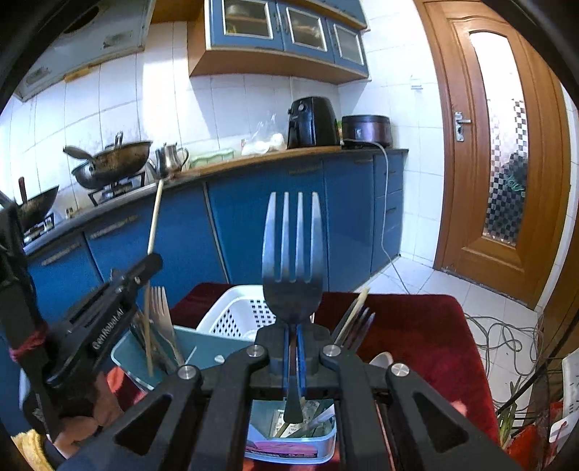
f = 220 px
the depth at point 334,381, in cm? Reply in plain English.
Point 334,381 sits 6.9 centimeters from the camera.
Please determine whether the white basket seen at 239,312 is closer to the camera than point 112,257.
Yes
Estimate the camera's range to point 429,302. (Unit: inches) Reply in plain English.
From where the picture was taken, point 429,302 is about 13.3 inches away.
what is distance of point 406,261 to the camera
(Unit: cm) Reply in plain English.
From the lens, point 406,261 is about 146.8 centimeters away.
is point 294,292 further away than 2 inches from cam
Yes
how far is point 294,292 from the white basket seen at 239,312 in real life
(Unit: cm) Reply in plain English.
The actual distance between the white basket seen at 239,312 and point 294,292 is close to 24.2 centimeters.
